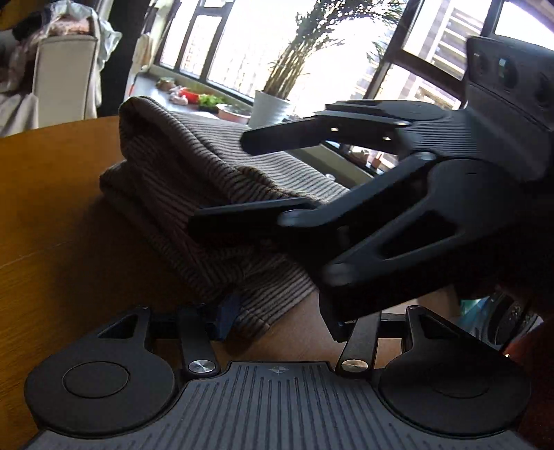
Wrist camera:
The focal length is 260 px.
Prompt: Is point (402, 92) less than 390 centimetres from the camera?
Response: Yes.

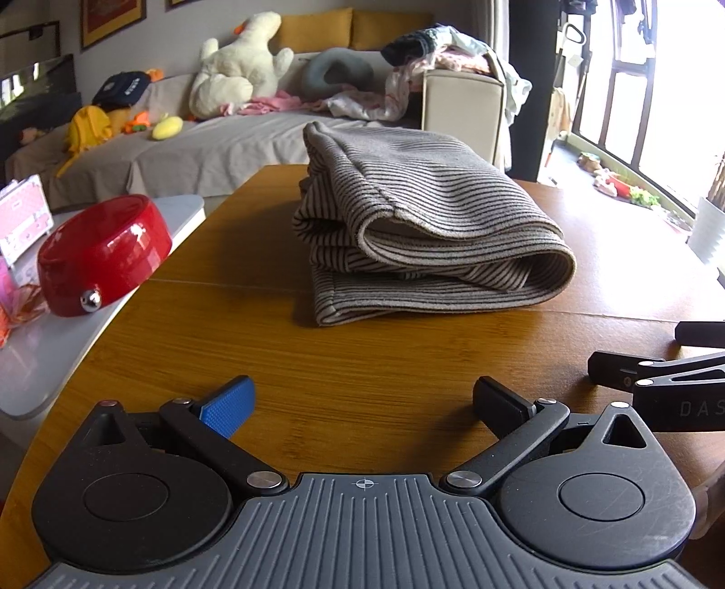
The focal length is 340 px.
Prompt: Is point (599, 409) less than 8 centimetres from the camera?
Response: No.

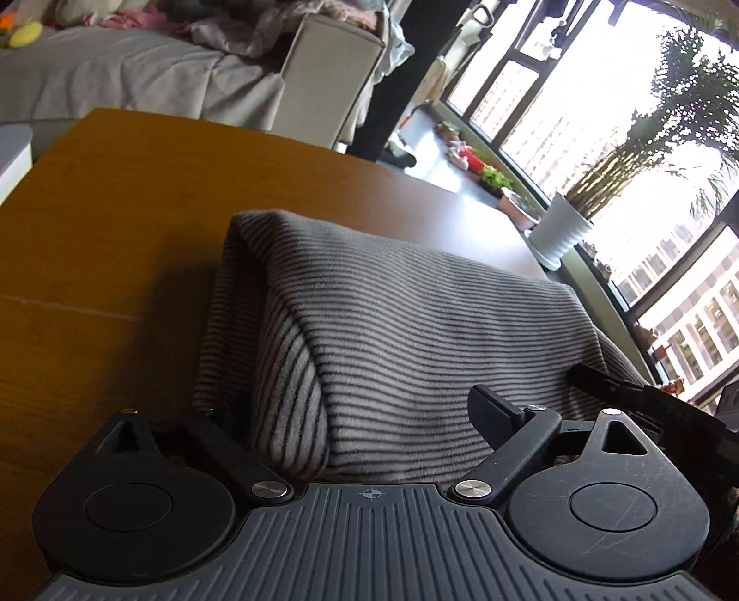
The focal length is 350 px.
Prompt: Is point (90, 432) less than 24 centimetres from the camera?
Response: Yes.

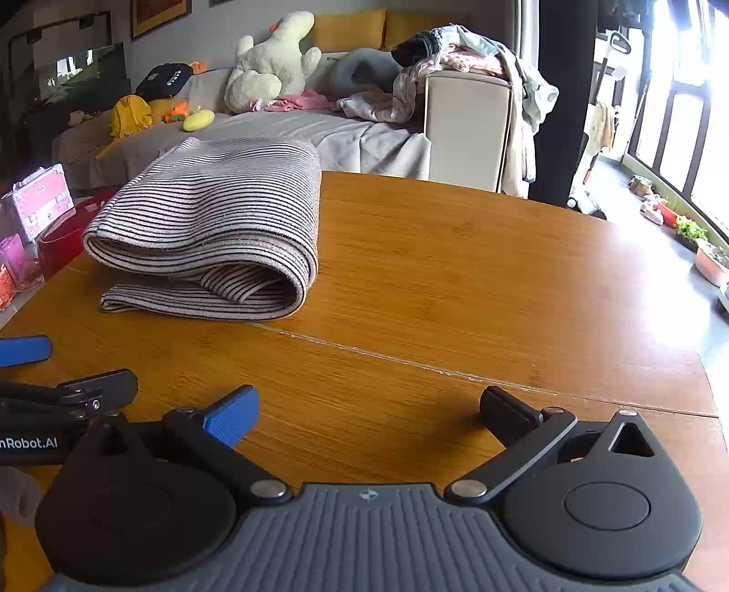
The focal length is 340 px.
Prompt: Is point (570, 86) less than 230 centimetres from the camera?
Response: Yes.

